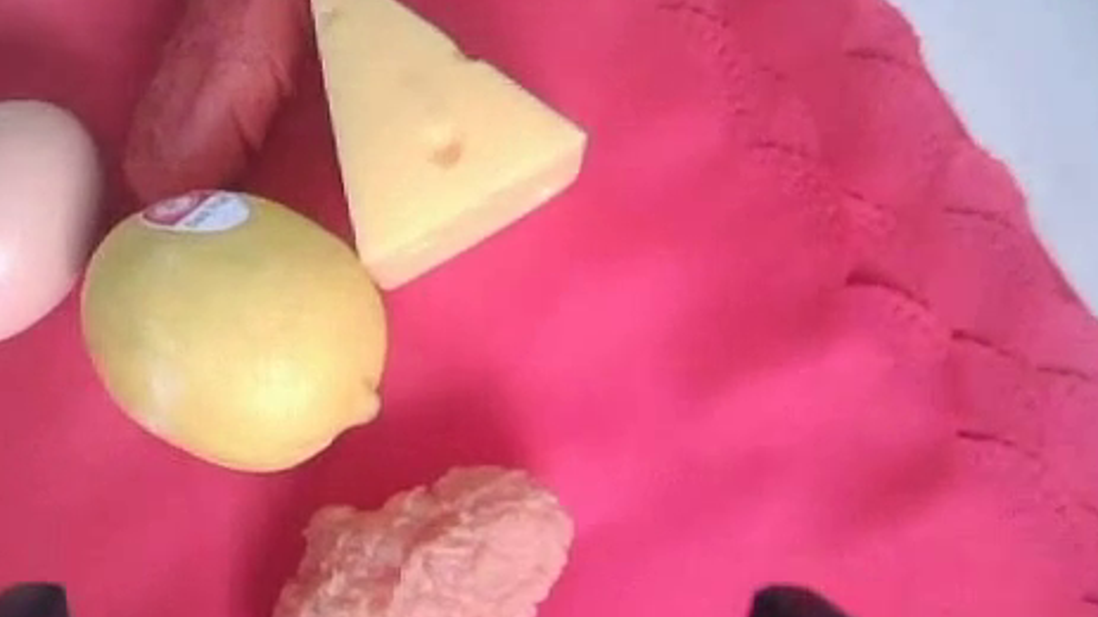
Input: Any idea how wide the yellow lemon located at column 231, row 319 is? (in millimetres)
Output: I'd say 58 millimetres.
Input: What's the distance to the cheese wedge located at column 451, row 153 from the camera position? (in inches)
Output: That's 9.0 inches.
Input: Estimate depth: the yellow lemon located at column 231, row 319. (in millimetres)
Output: The camera is 209 millimetres from the yellow lemon located at column 231, row 319.
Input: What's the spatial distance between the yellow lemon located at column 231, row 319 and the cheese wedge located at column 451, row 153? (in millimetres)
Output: I'd say 55 millimetres.
